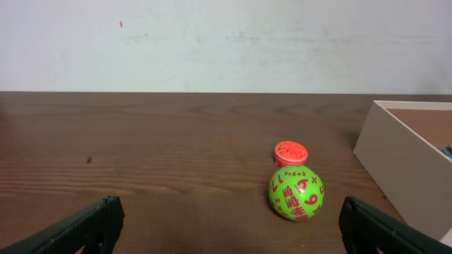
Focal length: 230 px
Question: Along the approach direction, how far must the gripper still advance to reach the orange disc in cm? Digits only.
Answer: 24.2

Question: side-to-side offset of the orange disc from fingertips
I need it in cm. Digits only. Use signs: + is left.
Answer: -10.2

